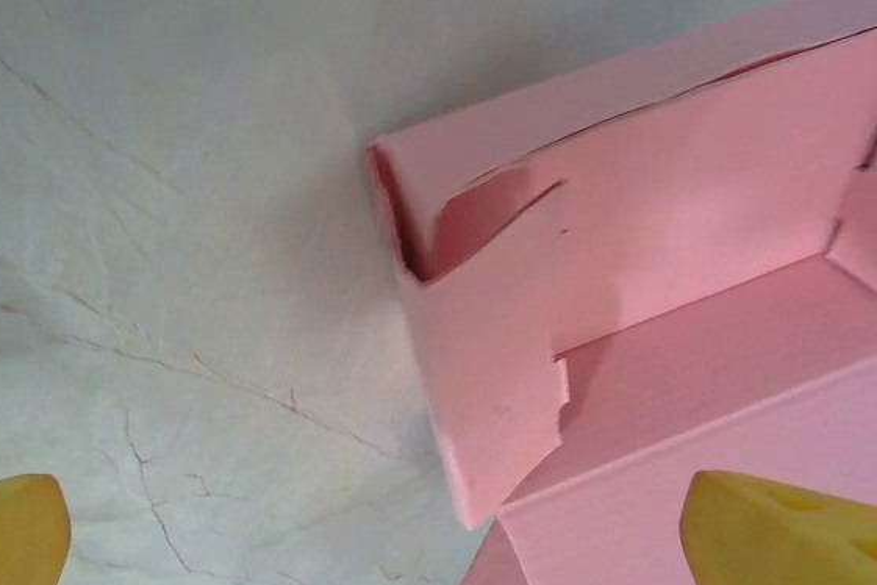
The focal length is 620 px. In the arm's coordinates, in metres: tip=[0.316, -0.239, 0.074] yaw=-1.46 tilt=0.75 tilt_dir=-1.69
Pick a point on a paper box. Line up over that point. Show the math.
Paper box: at (632, 238)
Spot straight below the gripper: (190, 334)
Error right in the image ~ 0.113 m
Error up in the image ~ -0.008 m, after correcting for the viewing angle (in raw pixels, the point is above the landing spot)
Image right, in the arm's axes = (cos(yaw), sin(yaw)) = (cos(-1.46), sin(-1.46)) = (0.111, -0.994)
Image up, in the arm's axes = (-sin(yaw), cos(yaw)) = (0.994, 0.111)
Move = error right * image right + error up * image up = 0.113 * (0.111, -0.994) + (-0.008) * (0.994, 0.111) = (0.005, -0.113) m
Target = tip + move = (0.316, -0.239) + (0.005, -0.113) = (0.321, -0.352) m
Length of the move = sqrt(0.005**2 + (-0.113)**2) = 0.113 m
Lined up before the move (within 0.02 m)? 0.113 >= 0.02, so no
